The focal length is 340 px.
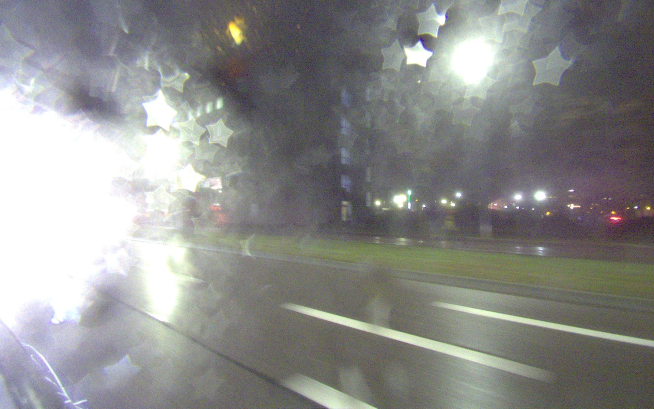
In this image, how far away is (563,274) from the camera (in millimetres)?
6429

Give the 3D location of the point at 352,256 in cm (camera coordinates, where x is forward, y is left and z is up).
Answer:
(940, -84, -143)

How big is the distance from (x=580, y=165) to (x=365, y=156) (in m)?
35.5

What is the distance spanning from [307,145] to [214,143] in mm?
12732

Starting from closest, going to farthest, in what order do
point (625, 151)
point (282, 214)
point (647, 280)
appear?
point (647, 280) → point (625, 151) → point (282, 214)

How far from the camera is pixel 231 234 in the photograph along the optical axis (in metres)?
18.7

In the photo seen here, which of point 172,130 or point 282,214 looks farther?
point 172,130

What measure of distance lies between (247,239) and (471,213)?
4244 centimetres

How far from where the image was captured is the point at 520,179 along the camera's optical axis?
791 inches

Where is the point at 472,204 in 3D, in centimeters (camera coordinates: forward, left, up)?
(5311, -2359, -20)

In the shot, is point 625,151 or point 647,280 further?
point 625,151

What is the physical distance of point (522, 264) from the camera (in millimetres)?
7660

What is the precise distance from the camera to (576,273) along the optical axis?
6.41m

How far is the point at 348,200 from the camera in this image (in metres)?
49.9

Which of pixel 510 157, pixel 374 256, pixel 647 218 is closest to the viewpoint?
pixel 374 256

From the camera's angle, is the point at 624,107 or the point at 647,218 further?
the point at 647,218

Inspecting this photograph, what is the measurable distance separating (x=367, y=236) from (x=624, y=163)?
1501cm

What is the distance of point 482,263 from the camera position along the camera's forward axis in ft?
26.1

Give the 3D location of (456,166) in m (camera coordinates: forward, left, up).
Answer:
(21.79, -8.61, 2.29)

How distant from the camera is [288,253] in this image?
10095 mm

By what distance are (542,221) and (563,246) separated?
32187 mm

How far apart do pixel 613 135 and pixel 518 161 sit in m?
4.49

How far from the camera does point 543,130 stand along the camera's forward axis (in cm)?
1949
